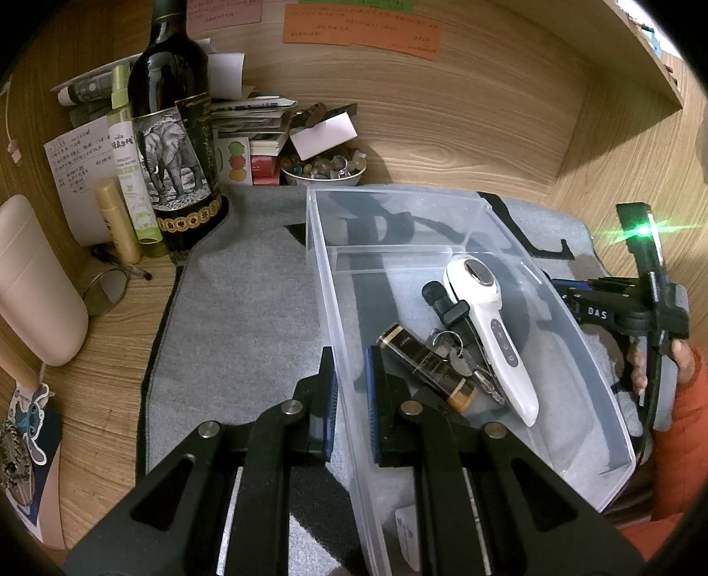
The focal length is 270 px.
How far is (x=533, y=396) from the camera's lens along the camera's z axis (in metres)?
0.15

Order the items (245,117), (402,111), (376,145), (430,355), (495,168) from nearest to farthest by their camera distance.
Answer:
(430,355) < (245,117) < (402,111) < (376,145) < (495,168)

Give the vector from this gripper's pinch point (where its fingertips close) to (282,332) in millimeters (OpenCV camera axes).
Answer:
(-52, -2, 64)

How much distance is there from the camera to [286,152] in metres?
0.28

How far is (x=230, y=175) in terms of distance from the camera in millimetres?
254

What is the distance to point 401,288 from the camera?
23.5cm

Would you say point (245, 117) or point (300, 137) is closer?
point (245, 117)

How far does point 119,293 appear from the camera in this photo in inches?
8.01

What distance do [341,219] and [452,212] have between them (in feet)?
0.32

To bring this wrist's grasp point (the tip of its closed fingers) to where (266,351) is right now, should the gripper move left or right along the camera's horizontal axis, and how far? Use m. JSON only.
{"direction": "left", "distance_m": 0.062}

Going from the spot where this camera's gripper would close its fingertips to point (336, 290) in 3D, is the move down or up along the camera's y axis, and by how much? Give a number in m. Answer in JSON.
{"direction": "up", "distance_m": 0.032}

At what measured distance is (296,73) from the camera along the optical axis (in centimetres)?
26.6

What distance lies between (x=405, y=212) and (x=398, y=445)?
187 millimetres

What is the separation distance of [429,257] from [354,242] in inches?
3.02

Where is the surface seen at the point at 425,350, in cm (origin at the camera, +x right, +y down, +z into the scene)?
(4.9, 4.4, 18.2)

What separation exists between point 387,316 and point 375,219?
79 mm

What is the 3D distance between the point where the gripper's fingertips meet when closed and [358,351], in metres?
0.06

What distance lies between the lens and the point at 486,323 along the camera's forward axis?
189mm

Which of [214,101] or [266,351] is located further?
[214,101]

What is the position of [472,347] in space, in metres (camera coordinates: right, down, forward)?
(0.090, 0.046, 0.191)

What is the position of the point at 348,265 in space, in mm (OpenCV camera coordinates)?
(-5, -19, 242)

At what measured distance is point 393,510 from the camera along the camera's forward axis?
11.7cm

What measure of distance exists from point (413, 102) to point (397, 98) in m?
0.02

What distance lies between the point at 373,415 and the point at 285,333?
12.7 cm

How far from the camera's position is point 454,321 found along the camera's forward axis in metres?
0.19

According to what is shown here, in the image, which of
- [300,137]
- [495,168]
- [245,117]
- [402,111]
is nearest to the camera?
[245,117]

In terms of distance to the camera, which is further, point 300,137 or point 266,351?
point 300,137
